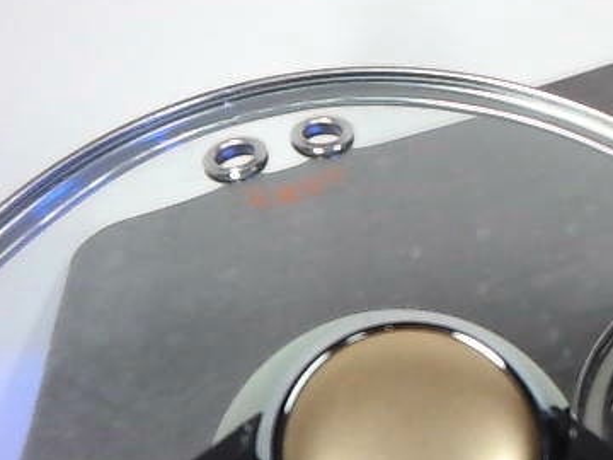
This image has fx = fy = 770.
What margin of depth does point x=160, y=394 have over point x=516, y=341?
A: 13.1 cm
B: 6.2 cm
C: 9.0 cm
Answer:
C: 9.0 cm
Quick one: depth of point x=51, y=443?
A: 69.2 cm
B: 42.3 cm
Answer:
A: 69.2 cm
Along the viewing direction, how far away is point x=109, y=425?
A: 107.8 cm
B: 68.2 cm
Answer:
B: 68.2 cm
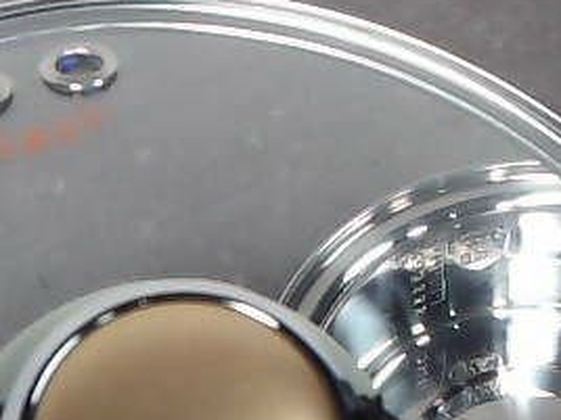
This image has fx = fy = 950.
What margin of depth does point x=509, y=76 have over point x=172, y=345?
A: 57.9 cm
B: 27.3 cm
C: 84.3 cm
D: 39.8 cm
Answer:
A: 57.9 cm
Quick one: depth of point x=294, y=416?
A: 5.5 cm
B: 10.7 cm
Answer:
B: 10.7 cm
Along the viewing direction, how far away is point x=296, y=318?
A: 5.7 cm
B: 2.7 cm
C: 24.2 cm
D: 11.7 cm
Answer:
D: 11.7 cm
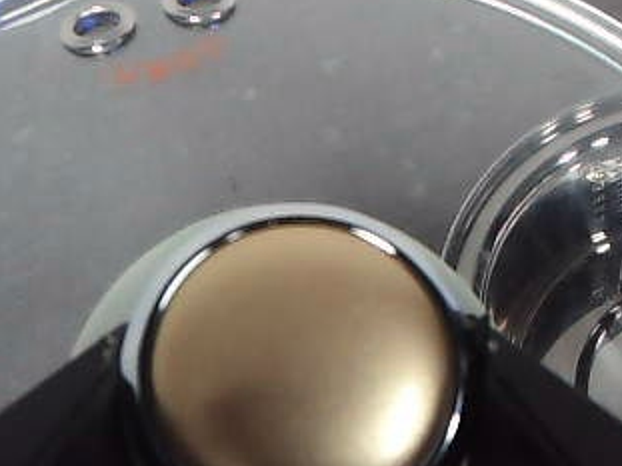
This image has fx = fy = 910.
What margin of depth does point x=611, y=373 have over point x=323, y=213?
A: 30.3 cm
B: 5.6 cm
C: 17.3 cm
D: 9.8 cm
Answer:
A: 30.3 cm
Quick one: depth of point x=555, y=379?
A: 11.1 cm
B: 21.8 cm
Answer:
A: 11.1 cm
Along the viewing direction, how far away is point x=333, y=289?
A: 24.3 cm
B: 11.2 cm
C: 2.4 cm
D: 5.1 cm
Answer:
B: 11.2 cm
